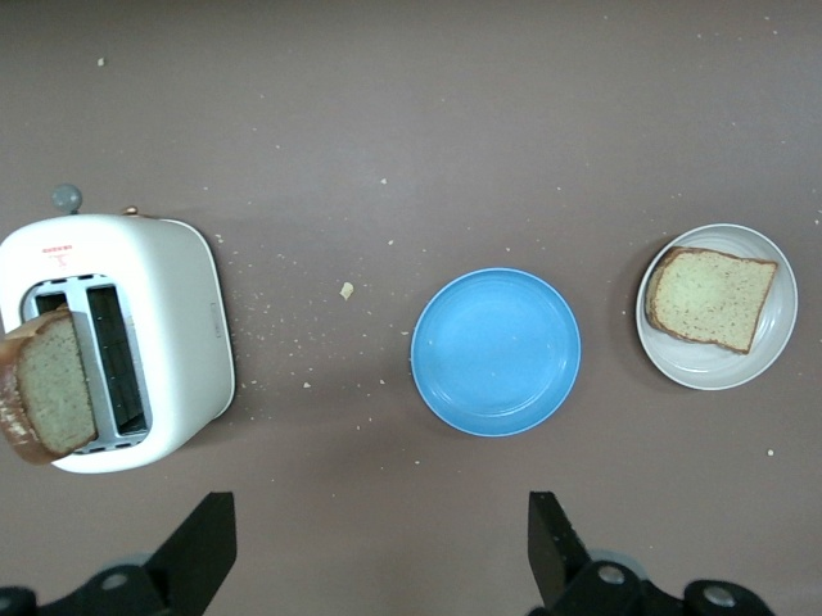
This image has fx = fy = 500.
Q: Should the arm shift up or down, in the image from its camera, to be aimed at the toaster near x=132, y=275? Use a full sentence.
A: For the jaws to point directly at the toaster, the camera frame direction is up.
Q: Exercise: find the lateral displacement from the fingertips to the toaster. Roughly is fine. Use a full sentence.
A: To be in line with the toaster, the fingertips should slide 23 cm left.
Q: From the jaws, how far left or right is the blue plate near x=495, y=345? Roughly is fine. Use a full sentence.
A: Lining my fingers up with the blue plate takes a sideways move of 11 cm right.
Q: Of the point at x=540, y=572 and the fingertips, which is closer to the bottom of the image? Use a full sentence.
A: The point at x=540, y=572 is nearer the bottom of the image than the fingertips.
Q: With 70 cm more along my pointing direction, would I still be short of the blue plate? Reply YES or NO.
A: NO
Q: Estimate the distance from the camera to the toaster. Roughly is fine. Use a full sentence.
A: From the viewpoint of this photo, the toaster is 41 cm away.
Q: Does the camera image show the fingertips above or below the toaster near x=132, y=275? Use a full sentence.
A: In the camera image, the fingertips are below the toaster near x=132, y=275.
